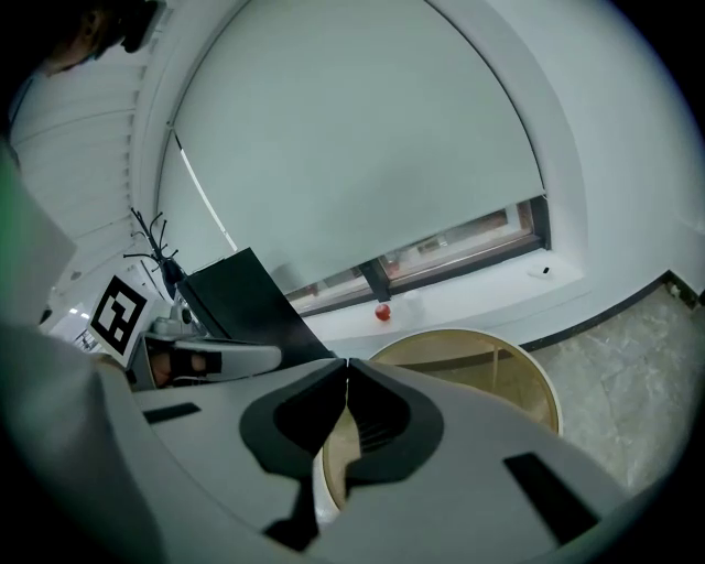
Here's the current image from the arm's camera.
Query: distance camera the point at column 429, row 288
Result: ~831 mm
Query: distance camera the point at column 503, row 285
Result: ~552 mm
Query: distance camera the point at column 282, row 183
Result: ~722 mm
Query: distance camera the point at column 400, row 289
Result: ~925 mm
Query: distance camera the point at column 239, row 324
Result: ~605 mm
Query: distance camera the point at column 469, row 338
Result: ~441 mm
